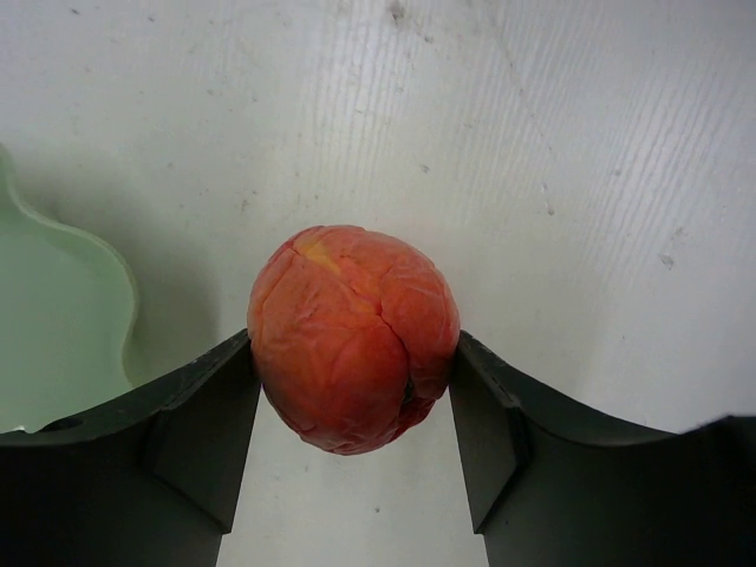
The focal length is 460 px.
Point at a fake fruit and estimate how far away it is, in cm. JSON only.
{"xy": [350, 308], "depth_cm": 11.6}
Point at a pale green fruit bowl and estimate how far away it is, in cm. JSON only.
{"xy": [122, 300], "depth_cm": 24.3}
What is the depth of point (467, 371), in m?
0.116
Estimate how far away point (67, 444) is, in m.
0.058
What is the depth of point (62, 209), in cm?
25.0
